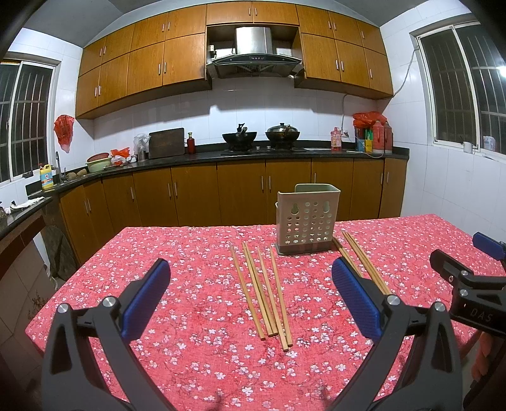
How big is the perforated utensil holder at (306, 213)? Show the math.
Real size ≈ 15.8 cm
Edge pixels: (307, 183), (307, 252)
Size in pixels = 252 - 183 = 69 px
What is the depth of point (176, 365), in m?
0.170
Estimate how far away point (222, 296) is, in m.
0.304
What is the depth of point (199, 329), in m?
0.234
